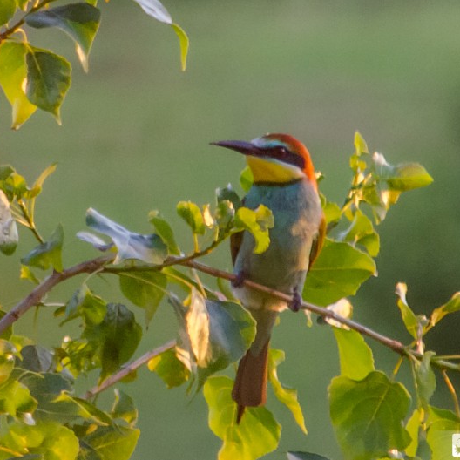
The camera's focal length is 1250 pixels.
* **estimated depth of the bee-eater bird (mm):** 961
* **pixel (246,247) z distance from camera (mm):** 957
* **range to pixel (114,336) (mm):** 694
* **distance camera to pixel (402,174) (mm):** 767
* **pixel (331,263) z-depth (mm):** 772
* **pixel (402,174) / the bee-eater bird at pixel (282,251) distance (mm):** 210
